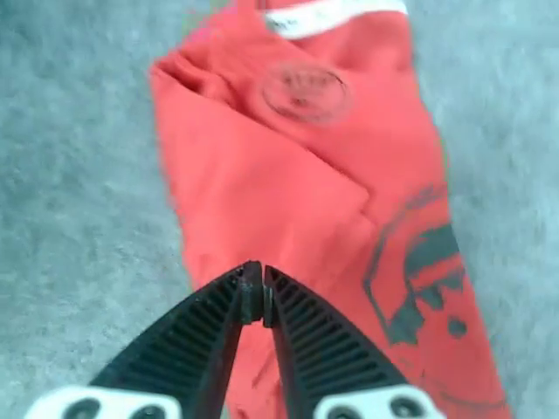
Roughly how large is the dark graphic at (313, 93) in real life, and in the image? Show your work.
Physical size ≈ 3.6 cm
Edge pixels: (264, 86), (346, 99)
Size in the image = √((346 − 264)² + (99 − 86)²) = 83 px
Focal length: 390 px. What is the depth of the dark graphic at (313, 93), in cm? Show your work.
Depth = focal length × physical size / size in the image = 390 × 3.6 / 83 = 16.9 cm
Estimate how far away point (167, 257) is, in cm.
18.5
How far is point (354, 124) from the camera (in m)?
0.172
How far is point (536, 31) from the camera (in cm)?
18.0
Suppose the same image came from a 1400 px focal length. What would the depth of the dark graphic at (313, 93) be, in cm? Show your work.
Depth = focal length × physical size / size in the image = 1400 × 3.6 / 83 = 60.7 cm
